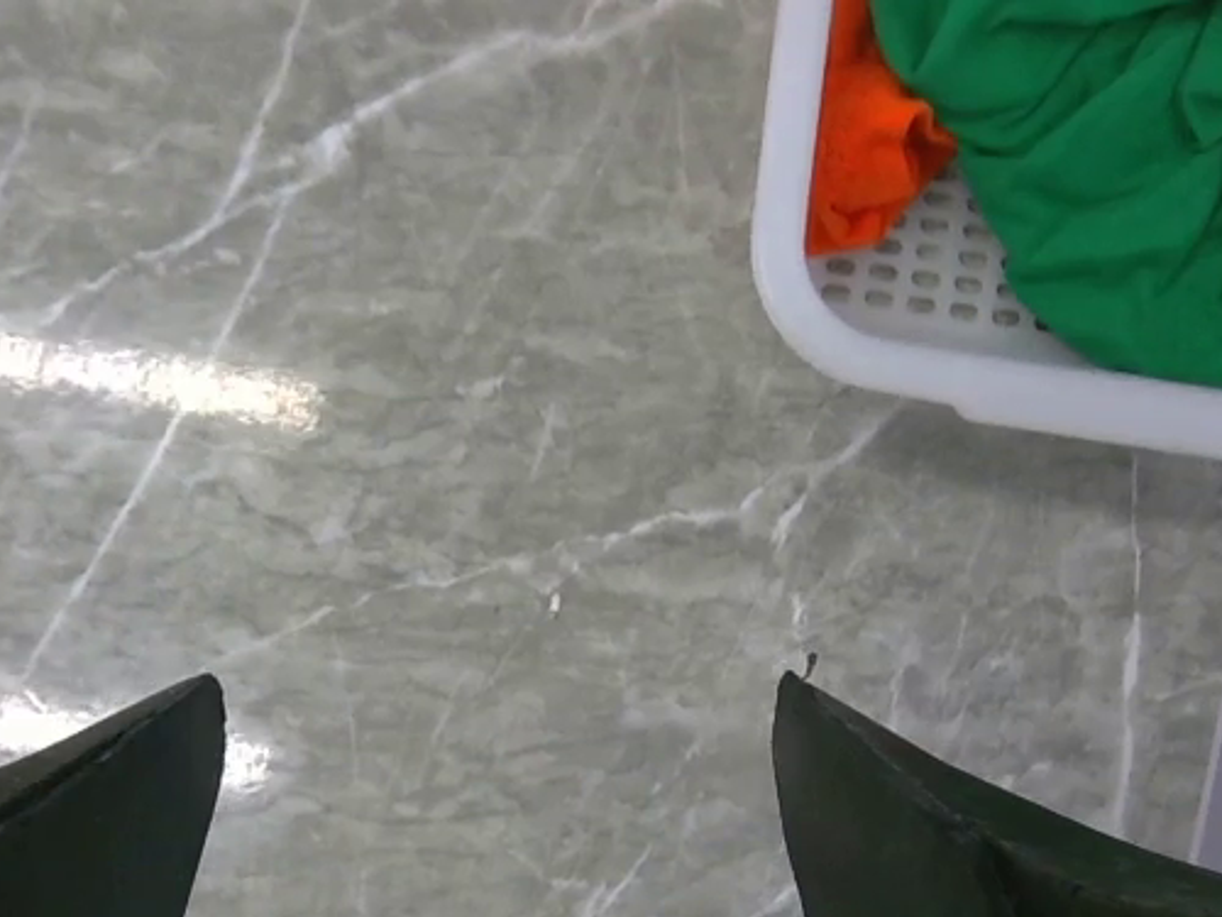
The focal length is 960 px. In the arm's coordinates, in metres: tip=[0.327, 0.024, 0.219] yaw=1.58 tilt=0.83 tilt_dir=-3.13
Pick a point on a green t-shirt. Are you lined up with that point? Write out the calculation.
Green t-shirt: at (1123, 172)
Where the gripper would land, going straight down: (519, 608)
Offset right in the picture ≈ 0.198 m
Offset up in the picture ≈ 0.146 m
Picture right, in the arm's axes = (cos(yaw), sin(yaw)) = (cos(1.58), sin(1.58)) = (-0.009, 1.000)
Picture up, in the arm's axes = (-sin(yaw), cos(yaw)) = (-1.000, -0.009)
Move = offset right × picture right + offset up × picture up = 0.198 × (-0.009, 1.000) + 0.146 × (-1.000, -0.009) = (-0.148, 0.197) m
Goal = tip + move = (0.327, 0.024) + (-0.148, 0.197) = (0.179, 0.221) m
Length of the move = √((-0.148)² + 0.197²) = 0.246 m
Lined up (within 0.02 m)? 0.246 ≥ 0.02, so no
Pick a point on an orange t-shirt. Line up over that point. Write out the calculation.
Orange t-shirt: at (863, 135)
Where the gripper would land, going straight down: (519, 608)
Offset right in the picture ≈ 0.108 m
Offset up in the picture ≈ 0.151 m
Picture right, in the arm's axes = (cos(yaw), sin(yaw)) = (cos(1.58), sin(1.58)) = (-0.009, 1.000)
Picture up, in the arm's axes = (-sin(yaw), cos(yaw)) = (-1.000, -0.009)
Move = offset right × picture right + offset up × picture up = 0.108 × (-0.009, 1.000) + 0.151 × (-1.000, -0.009) = (-0.152, 0.107) m
Goal = tip + move = (0.327, 0.024) + (-0.152, 0.107) = (0.175, 0.131) m
Length of the move = √((-0.152)² + 0.107²) = 0.186 m
Lined up before moving (within 0.02 m)? 0.186 ≥ 0.02, so no
